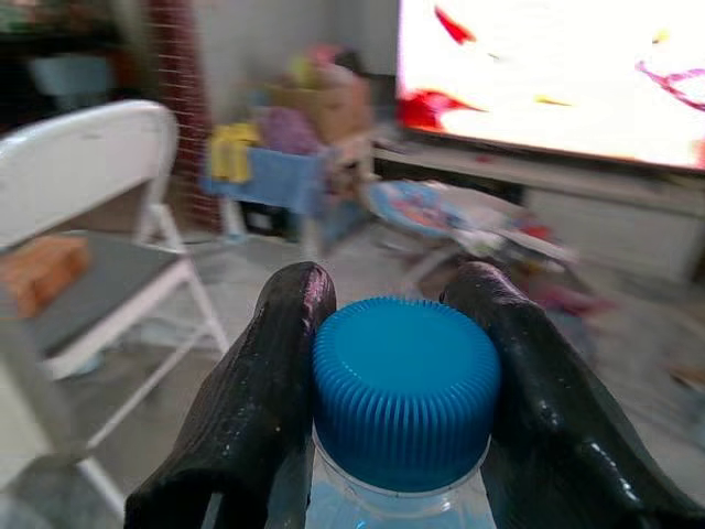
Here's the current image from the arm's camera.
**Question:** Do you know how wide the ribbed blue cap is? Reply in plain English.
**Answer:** 3 cm

